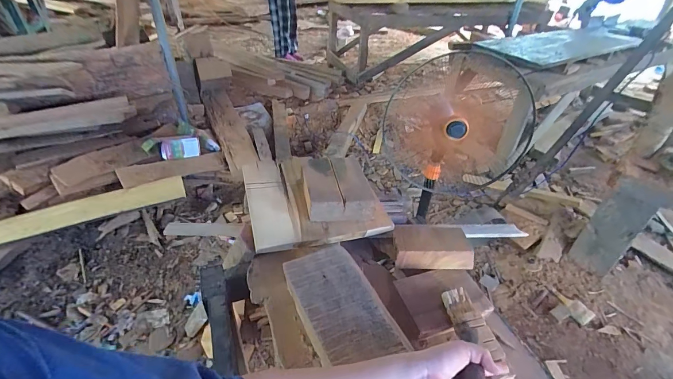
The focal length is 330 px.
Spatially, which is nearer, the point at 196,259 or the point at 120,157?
the point at 196,259

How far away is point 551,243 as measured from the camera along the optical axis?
167.2 centimetres

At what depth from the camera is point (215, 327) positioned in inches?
23.38

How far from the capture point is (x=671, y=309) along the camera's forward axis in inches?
58.58

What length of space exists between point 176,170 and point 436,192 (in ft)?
5.361

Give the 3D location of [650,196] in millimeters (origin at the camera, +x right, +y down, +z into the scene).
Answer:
(1096, 23, 1159)

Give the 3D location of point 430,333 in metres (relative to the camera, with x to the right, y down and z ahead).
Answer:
(0.158, 0.243, 0.559)

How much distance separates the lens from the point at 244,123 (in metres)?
2.719

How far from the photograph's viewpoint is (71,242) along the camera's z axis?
68.50 inches

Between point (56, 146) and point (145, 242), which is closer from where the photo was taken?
point (145, 242)

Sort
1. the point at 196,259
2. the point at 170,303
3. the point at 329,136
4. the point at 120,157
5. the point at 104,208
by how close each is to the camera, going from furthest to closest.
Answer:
the point at 329,136, the point at 120,157, the point at 104,208, the point at 196,259, the point at 170,303

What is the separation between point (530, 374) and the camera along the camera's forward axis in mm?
547

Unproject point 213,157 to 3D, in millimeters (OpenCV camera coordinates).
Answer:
(-826, -218, 2237)

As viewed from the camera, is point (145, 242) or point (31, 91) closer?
point (145, 242)

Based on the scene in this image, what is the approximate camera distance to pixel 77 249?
1.721 meters

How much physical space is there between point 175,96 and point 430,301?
2417 mm

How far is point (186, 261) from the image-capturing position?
1.595 m

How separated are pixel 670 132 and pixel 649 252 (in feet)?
2.880

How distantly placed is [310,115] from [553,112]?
5.900 ft

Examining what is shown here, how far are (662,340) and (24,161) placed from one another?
127.74 inches

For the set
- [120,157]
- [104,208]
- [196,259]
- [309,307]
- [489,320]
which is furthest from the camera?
[120,157]

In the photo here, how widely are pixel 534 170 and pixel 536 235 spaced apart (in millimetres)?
337

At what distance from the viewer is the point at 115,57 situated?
2.228 metres
